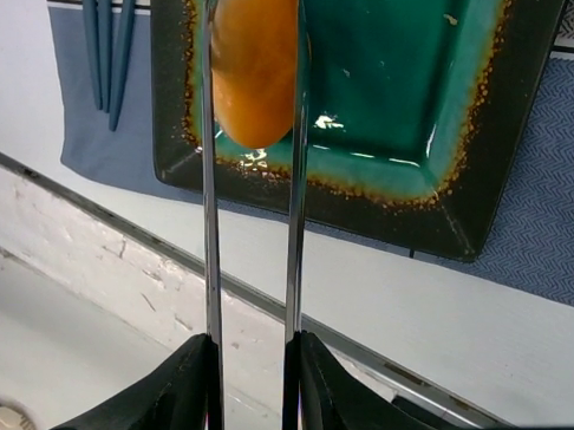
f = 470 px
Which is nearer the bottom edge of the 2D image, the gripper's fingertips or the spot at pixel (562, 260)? the gripper's fingertips
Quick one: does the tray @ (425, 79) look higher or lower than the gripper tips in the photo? higher
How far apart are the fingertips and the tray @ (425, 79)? 16.3 centimetres
